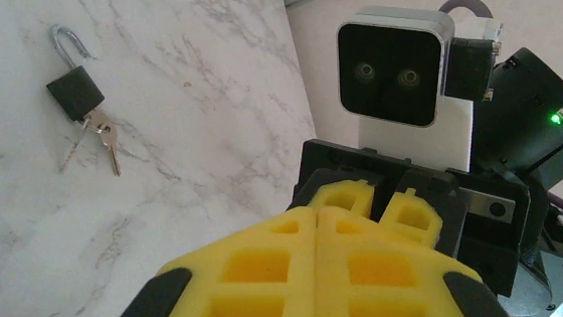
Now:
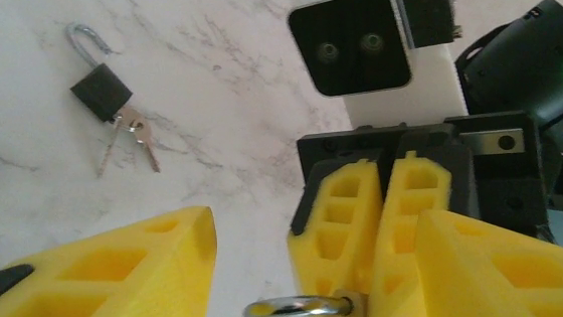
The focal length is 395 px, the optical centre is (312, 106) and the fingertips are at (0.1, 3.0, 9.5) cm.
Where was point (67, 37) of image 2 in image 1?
[50, 37]
